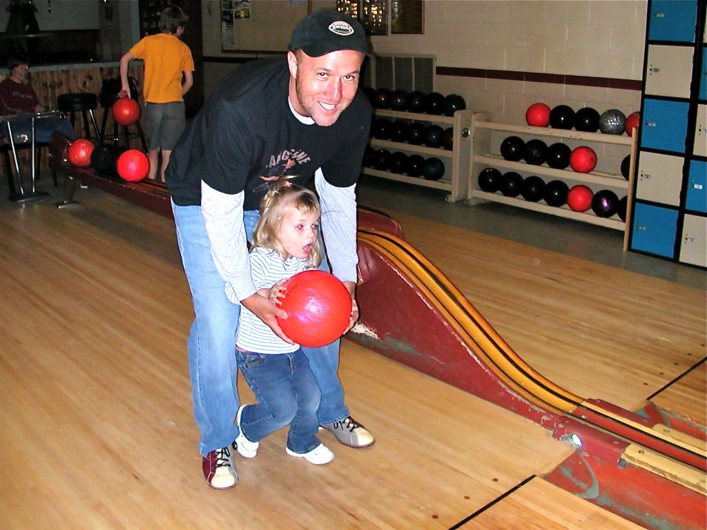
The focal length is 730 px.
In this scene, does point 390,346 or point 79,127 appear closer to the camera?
point 390,346

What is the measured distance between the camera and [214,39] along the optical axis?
314 inches

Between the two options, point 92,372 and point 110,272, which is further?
point 110,272

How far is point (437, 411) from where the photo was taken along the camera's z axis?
237 centimetres

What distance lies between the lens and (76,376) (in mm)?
2604

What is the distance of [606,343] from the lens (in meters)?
2.92

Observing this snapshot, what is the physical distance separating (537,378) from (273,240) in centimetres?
104

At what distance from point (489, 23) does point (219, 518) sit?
4.35m

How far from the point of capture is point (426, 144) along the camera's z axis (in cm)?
554

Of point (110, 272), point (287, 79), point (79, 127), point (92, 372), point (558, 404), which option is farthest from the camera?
point (79, 127)

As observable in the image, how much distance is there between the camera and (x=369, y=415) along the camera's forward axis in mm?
2344

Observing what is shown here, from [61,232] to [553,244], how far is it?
117 inches

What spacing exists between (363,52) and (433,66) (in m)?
4.28

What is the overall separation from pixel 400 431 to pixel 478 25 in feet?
12.7

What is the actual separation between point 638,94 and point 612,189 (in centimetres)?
62

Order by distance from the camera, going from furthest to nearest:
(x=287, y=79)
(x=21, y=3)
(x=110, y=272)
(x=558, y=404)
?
(x=21, y=3) > (x=110, y=272) > (x=558, y=404) > (x=287, y=79)

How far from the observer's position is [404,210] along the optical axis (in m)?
5.09

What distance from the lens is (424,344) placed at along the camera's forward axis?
2.57m

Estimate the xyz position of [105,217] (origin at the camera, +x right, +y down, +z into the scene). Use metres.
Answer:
(-1.65, -0.32, 4.83)

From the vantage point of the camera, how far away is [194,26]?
8.20 metres

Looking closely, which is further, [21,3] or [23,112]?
[21,3]

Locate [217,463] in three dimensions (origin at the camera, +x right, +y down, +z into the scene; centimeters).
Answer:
(-37, 53, 195)

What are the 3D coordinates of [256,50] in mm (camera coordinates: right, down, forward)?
(-980, -2165, 7348)
